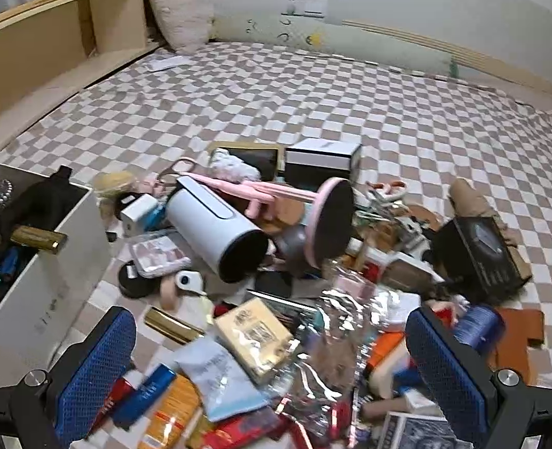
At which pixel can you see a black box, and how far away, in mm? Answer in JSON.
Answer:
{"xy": [480, 255], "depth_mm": 308}

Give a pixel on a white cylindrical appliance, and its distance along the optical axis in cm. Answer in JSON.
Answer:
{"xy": [218, 229], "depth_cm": 31.8}

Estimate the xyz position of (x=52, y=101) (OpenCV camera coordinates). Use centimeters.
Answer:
(-59.0, -32.2, 64.5)

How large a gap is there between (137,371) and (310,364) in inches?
6.87

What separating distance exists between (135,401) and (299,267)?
0.714ft

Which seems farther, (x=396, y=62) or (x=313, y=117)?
(x=396, y=62)

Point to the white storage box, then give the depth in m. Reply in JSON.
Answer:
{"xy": [63, 276], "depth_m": 0.278}

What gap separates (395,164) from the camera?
535mm

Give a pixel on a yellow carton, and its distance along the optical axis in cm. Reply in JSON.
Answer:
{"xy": [256, 338], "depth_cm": 27.9}

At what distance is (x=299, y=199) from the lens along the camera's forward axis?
1.147 ft

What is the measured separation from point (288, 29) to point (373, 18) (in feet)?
1.06

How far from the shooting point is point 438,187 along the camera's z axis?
1.613 feet

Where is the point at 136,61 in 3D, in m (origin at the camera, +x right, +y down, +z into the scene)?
(-0.470, -0.549, 0.900)

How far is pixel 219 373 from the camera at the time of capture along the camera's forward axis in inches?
10.44

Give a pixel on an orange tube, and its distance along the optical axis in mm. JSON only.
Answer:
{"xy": [166, 420], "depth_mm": 235}

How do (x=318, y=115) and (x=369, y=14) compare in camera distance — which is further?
(x=369, y=14)

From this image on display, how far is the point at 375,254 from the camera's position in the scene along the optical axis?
1.137ft

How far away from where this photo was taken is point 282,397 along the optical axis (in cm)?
24.6

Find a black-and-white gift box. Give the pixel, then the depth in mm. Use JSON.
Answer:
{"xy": [320, 162], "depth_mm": 415}

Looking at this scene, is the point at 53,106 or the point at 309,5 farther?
the point at 309,5

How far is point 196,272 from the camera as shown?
1.147 feet

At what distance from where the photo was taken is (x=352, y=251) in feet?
1.14

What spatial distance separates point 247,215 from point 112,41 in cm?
103.1
